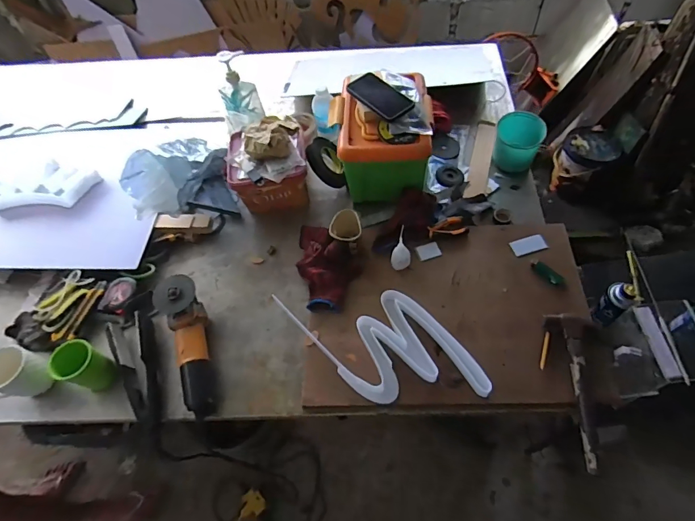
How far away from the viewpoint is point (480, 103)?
119.8 centimetres

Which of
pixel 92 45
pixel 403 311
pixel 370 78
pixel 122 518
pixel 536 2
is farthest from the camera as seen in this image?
pixel 92 45

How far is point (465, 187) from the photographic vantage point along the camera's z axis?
103.4cm

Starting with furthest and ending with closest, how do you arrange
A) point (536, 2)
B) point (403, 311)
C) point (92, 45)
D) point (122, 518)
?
point (92, 45), point (536, 2), point (122, 518), point (403, 311)

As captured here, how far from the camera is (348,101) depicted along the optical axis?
3.205ft

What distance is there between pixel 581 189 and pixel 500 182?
82.6 cm

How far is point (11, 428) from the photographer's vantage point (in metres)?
1.55

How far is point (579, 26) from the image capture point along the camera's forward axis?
5.537 ft

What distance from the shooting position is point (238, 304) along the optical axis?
0.95 m

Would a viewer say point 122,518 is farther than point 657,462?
Yes

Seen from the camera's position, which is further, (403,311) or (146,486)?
(146,486)

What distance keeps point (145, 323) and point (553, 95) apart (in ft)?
5.87

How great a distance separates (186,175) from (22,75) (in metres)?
1.04

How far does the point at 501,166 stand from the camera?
104.9 cm

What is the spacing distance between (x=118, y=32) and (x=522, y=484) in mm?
2594

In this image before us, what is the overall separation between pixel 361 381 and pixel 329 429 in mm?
839

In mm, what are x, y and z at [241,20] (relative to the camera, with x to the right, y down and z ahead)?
(-487, -1123, 1949)

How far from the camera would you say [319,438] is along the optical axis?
1519 mm

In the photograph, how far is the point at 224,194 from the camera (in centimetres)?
111.3

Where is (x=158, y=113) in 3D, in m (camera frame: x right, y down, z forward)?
(-0.585, -0.457, 1.322)

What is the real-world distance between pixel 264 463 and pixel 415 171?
3.579 ft

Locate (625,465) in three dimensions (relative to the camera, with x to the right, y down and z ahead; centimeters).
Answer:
(91.4, 67.5, 126.3)

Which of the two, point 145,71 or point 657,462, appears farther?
point 145,71
